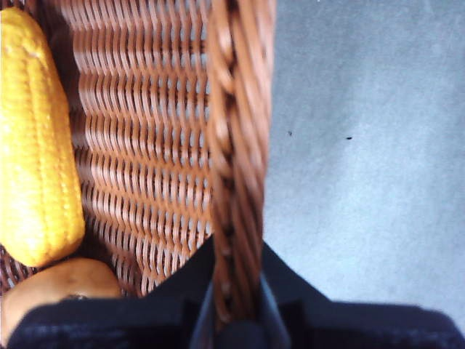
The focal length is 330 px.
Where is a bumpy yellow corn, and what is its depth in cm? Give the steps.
Location: (36, 146)
Endpoints: (42, 33), (42, 266)
Size in pixels = 266 - 33 = 233 px
True size ≈ 12.9 cm
Depth = focal length × true size / size in pixels = 330 × 12.9 / 233 = 18.3 cm
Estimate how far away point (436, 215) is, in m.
0.312
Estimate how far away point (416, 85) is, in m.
0.289
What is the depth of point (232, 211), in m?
0.091
